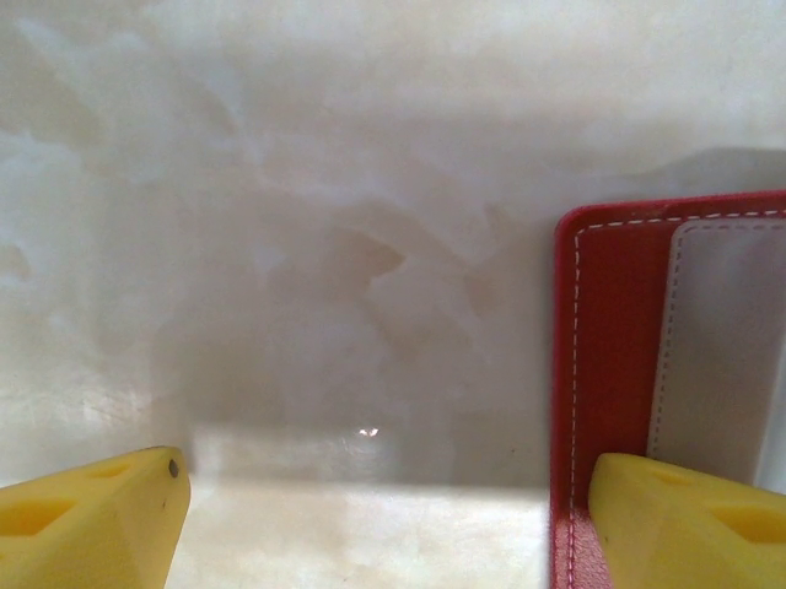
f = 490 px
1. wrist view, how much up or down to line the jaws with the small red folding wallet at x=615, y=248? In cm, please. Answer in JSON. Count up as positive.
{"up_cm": 4.4}
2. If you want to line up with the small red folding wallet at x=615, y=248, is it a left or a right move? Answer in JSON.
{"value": "right"}
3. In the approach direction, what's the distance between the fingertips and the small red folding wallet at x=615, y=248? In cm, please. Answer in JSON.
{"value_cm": 0.8}
